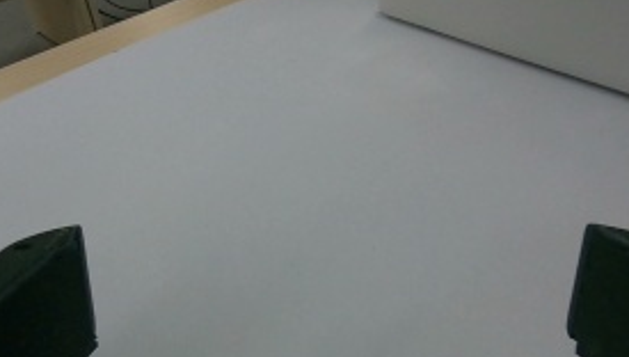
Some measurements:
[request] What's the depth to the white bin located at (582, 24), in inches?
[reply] Around 13.1 inches
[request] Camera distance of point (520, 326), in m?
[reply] Around 0.214 metres
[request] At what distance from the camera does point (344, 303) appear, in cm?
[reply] Around 22.2 centimetres
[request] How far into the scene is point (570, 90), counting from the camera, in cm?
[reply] Around 35.6 centimetres
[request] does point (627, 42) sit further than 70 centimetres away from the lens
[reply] No
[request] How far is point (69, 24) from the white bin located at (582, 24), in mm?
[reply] Around 1757 millimetres
